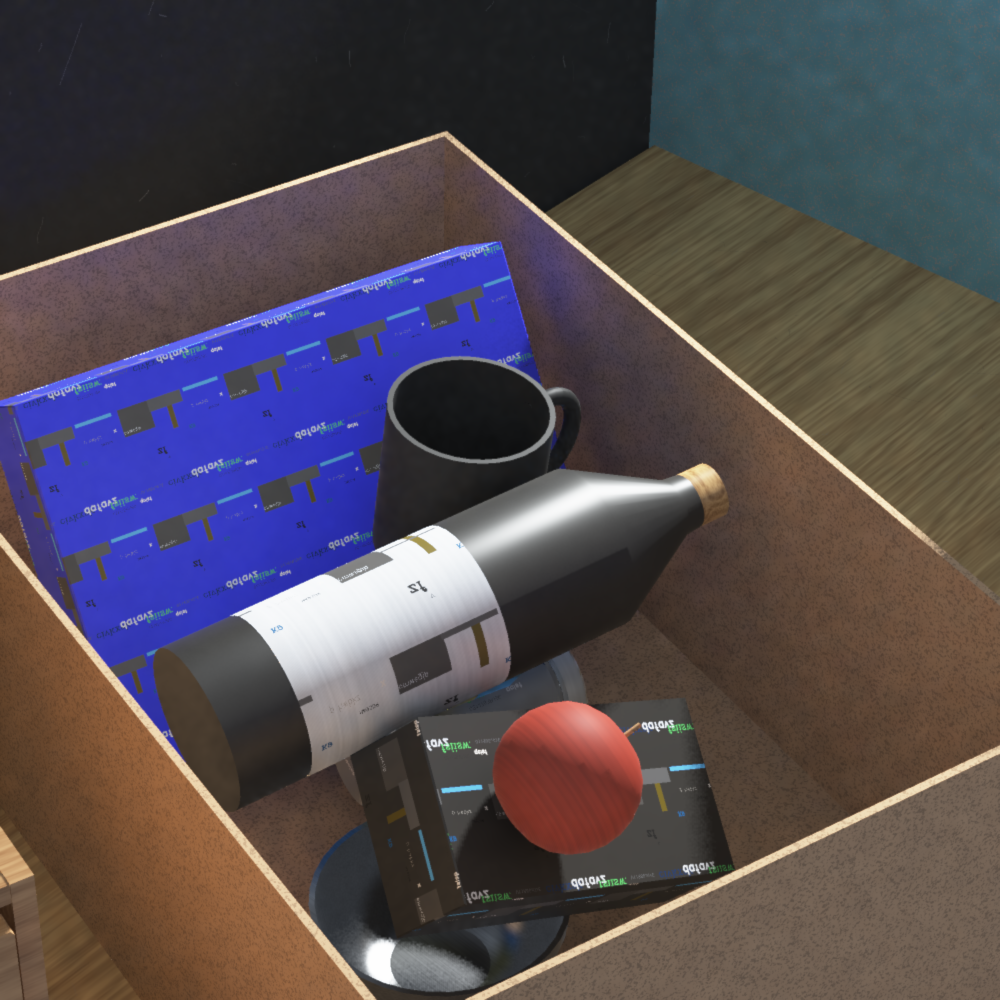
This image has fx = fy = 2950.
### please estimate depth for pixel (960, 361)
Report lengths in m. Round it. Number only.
2.0

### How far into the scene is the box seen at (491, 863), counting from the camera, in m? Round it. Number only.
1.4

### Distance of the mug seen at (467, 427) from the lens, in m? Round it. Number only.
1.6

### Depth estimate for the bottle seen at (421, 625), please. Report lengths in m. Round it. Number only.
1.4

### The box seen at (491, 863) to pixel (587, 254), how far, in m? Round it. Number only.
0.4

